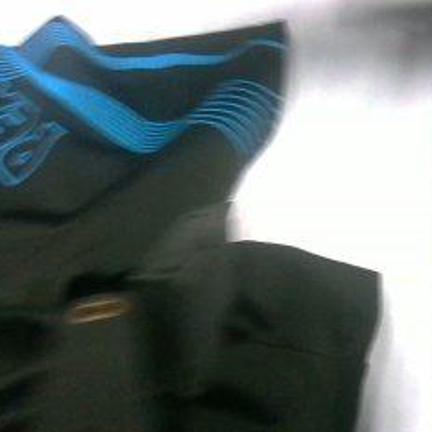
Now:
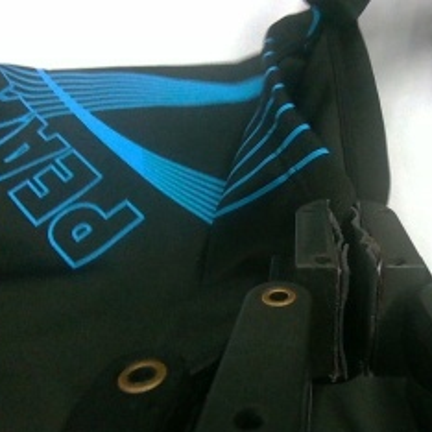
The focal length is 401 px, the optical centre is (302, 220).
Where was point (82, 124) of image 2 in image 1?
[38, 83]
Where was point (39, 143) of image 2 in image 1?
[1, 97]
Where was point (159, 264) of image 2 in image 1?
[89, 178]
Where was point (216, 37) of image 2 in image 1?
[163, 20]
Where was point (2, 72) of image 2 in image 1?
out of view
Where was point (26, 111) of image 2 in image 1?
out of view
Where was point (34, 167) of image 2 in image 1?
out of view
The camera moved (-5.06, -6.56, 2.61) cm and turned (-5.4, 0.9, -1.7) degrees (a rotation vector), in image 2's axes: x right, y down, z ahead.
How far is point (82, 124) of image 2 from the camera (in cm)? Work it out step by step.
In image 1: (38, 83)
Lens distortion: small
Corrected for the turn = (38, 83) rotated by (5.4, -0.9, 1.7) degrees = (23, 29)
Parallax in y = 29 - 124 = -95 px
Pixels from centre = 29 - 220 = -191 px
Depth = (focal length * move down - pixels from centre * move ahead) / parallax = (401 * (-6.56) - (-191) * 2.61) / (-95) = (-2630.56 - (-498.51)) / (-95) = -2132.05 / (-95) = 22.4 cm
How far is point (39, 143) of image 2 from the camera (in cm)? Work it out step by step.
In image 1: (1, 97)
Lens distortion: too large to triangulate
Estimated depth: about 21.2 cm
